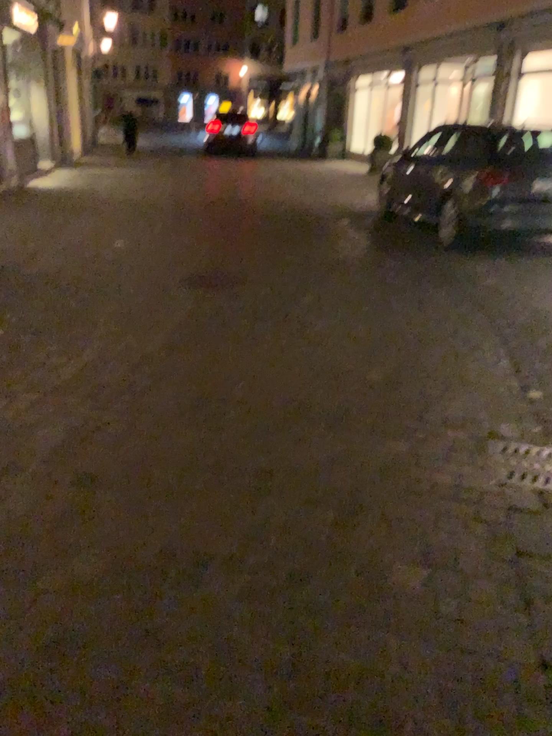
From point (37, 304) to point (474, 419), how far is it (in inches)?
130

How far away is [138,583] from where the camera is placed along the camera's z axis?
1876 mm

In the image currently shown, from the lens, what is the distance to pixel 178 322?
4.38m

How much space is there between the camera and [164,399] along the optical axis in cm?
316

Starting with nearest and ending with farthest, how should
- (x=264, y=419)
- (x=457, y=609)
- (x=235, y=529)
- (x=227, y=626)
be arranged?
(x=227, y=626) < (x=457, y=609) < (x=235, y=529) < (x=264, y=419)

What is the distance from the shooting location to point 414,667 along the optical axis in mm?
1638

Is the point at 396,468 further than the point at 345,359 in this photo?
No

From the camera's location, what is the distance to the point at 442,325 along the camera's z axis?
4.62 meters

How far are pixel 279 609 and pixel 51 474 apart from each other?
1143 millimetres

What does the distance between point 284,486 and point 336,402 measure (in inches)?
34.3

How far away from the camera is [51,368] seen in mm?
3529

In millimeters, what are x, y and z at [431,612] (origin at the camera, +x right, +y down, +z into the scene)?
(464, 749, 1827)

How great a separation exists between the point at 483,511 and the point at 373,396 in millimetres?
1057

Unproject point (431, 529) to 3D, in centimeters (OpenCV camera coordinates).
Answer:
(57, 61, 223)

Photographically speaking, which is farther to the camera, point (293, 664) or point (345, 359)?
point (345, 359)

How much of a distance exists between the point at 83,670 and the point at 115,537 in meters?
0.55

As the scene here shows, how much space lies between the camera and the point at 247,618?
5.77 feet

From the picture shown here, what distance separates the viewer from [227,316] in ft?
14.8

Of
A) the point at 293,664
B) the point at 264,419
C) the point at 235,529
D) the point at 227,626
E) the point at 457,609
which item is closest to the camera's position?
the point at 293,664

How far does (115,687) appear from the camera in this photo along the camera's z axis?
1.52 metres

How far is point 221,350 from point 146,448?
1.28 metres

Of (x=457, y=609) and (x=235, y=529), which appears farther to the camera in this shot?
(x=235, y=529)

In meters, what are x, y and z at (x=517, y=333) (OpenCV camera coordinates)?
(1.80, -0.20, 4.56)
